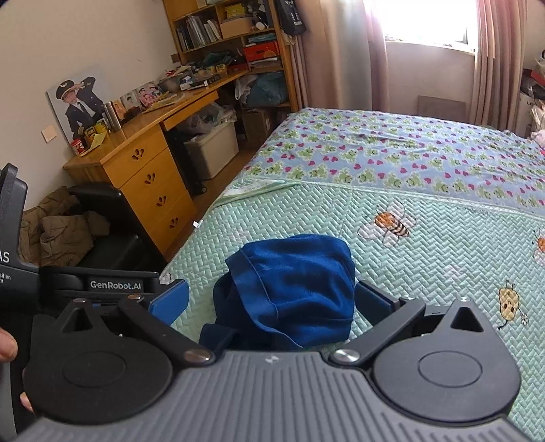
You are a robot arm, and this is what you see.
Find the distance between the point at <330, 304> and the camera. Relative to the camera, the point at <330, 304> sits at a depth of 468 mm.
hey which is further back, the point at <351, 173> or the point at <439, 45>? Ranking the point at <351, 173> and the point at <439, 45> by depth, the farther comes out as the point at <439, 45>.
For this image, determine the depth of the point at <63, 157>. The z-distance from the camera to the point at <63, 157> is 1100 mm.
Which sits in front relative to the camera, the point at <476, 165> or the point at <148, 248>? Of the point at <476, 165> and the point at <148, 248>, the shallower in depth is the point at <476, 165>.
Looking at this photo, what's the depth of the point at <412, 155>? By my estimate, the point at <412, 155> is 899 mm from the camera.
